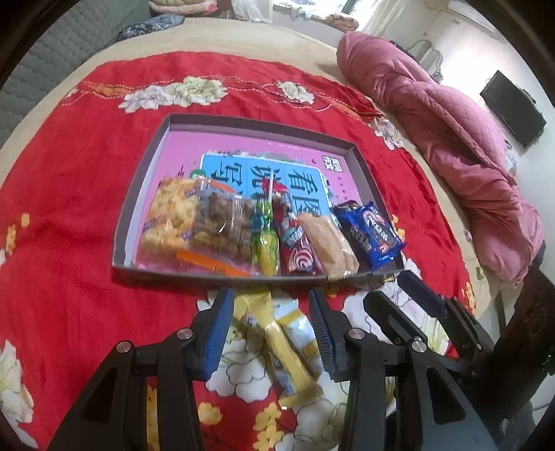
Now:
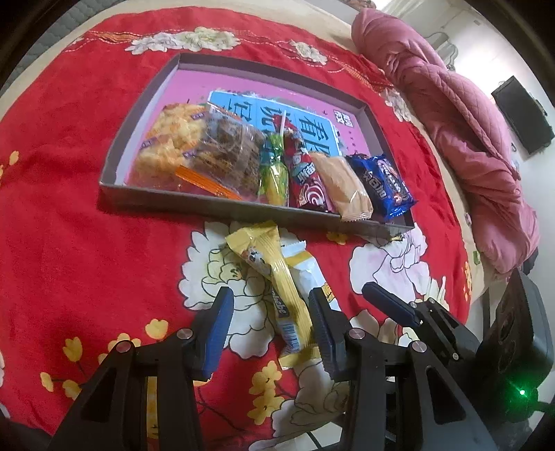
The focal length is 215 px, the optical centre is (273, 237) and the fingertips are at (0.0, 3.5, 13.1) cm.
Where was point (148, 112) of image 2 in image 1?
[147, 183]
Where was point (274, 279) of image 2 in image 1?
[268, 340]
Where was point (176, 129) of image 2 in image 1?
[173, 208]
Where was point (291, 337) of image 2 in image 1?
[286, 385]
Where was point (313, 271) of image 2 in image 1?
[305, 328]
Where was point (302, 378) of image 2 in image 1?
[300, 416]
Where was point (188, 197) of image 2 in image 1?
[190, 277]
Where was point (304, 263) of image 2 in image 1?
[296, 321]
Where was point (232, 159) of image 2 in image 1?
[225, 236]
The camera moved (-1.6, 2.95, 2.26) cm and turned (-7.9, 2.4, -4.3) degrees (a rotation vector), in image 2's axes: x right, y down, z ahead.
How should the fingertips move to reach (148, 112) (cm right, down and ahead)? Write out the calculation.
Same point in image 1: (147, 183)
Lens distortion: too large to triangulate
Estimated depth: about 16.4 cm
Right of the camera: about -12.7 cm
Down from the camera: about -12.7 cm
From the fingertips = (right, down, depth) - fingertips = (-12.7, -12.7, 16.4) - (0.0, 3.5, 13.1) = (-12.7, -16.2, 3.3) cm
Between the fingers? no
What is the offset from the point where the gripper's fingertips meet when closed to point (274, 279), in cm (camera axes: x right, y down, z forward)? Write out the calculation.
Same point in image 1: (268, 340)
Lens distortion: too large to triangulate
Estimated depth: about 13.9 cm
Right of the camera = (x - centre x) * depth / focal length = (274 - 273) * 13.9 / 215 = 0.1 cm
Down from the camera = (y - centre y) * depth / focal length = (279 - 237) * 13.9 / 215 = 2.7 cm
From the fingertips = (right, down, depth) - fingertips = (0.1, 2.7, 13.9) - (0.0, 3.5, 13.1) = (0.1, -0.8, 0.8) cm
Between the fingers? maybe
